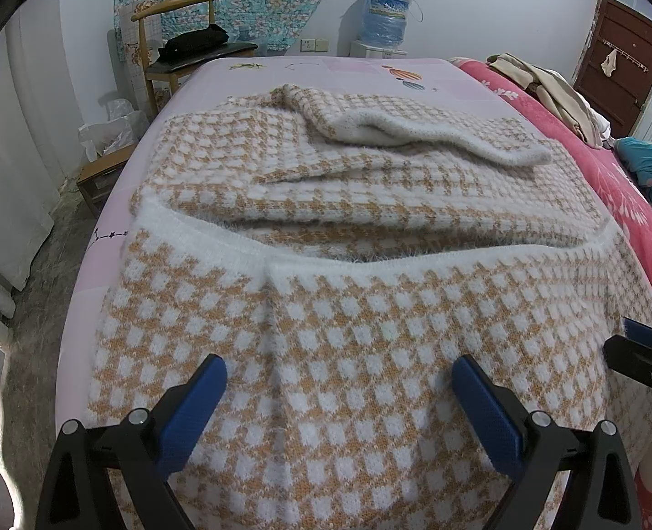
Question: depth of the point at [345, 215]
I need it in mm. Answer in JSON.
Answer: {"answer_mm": 134}

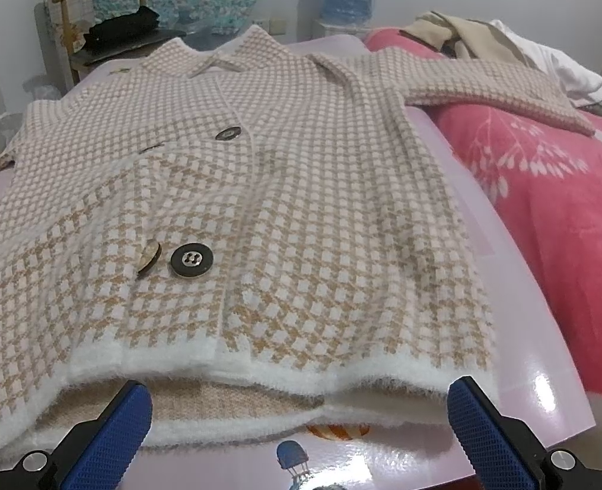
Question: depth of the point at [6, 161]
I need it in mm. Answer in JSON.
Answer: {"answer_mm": 348}

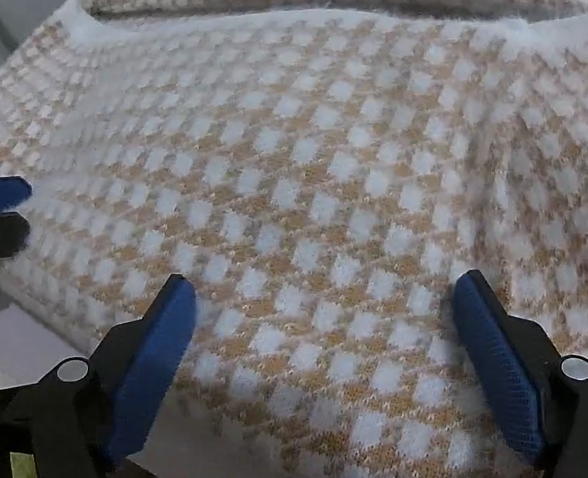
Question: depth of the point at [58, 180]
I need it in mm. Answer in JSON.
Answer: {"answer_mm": 165}

